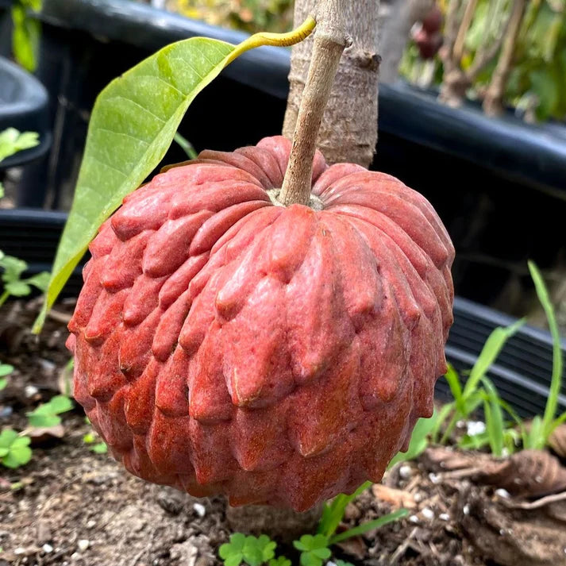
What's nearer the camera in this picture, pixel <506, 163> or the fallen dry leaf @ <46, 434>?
The fallen dry leaf @ <46, 434>
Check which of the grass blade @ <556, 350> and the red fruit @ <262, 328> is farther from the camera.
The grass blade
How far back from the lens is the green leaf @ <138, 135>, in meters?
Approximately 0.309 meters
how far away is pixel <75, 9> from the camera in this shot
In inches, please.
Approximately 23.1 inches
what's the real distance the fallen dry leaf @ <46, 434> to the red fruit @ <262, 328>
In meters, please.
Approximately 0.160 meters
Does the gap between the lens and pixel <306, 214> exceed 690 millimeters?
No
